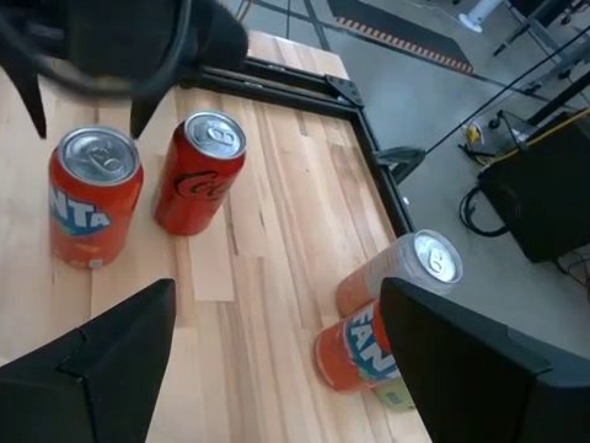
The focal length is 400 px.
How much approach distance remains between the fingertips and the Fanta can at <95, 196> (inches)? 6.7 in
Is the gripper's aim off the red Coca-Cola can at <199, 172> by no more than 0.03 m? no
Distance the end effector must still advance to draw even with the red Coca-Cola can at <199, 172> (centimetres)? 22.6 cm
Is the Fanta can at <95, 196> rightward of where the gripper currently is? no
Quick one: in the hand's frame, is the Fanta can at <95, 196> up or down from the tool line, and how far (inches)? down: 0.9 in
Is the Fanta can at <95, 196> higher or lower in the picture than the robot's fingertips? higher
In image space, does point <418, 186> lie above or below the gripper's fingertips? above
